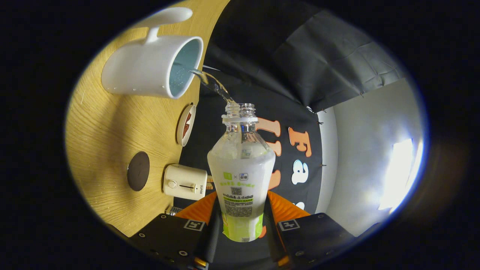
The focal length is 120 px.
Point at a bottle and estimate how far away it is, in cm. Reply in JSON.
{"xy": [240, 156], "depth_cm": 8.0}
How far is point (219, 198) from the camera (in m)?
0.101
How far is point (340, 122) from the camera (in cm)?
198.5
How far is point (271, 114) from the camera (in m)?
0.998
